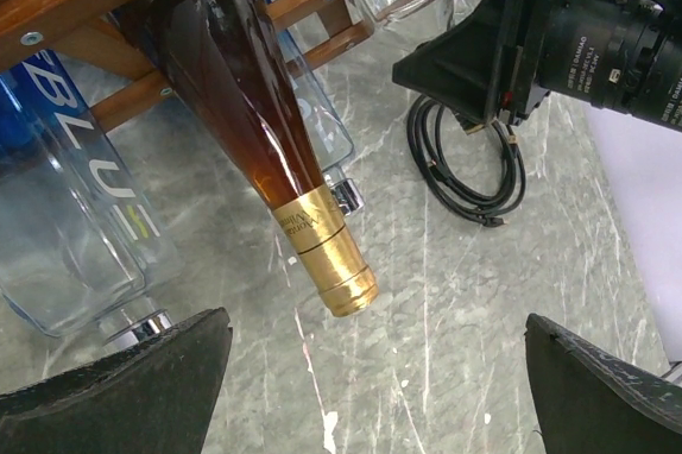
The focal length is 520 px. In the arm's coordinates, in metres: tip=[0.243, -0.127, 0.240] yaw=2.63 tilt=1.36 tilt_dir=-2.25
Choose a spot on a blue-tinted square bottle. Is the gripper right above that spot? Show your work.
Blue-tinted square bottle: at (25, 200)
Going straight down, the gripper lands at: (153, 405)
Offset right in the picture ≈ -0.092 m
Offset up in the picture ≈ 0.066 m
Picture right, in the arm's axes = (cos(yaw), sin(yaw)) = (cos(2.63), sin(2.63)) = (-0.872, 0.490)
Picture up, in the arm's axes = (-sin(yaw), cos(yaw)) = (-0.490, -0.872)
Move = offset right × picture right + offset up × picture up = -0.092 × (-0.872, 0.490) + 0.066 × (-0.490, -0.872) = (0.048, -0.103) m
Target = tip + move = (0.243, -0.127) + (0.048, -0.103) = (0.291, -0.230) m
Distance to move = √(0.048² + (-0.103)²) = 0.114 m
Lined up (within 0.02 m)? 0.114 ≥ 0.02, so no
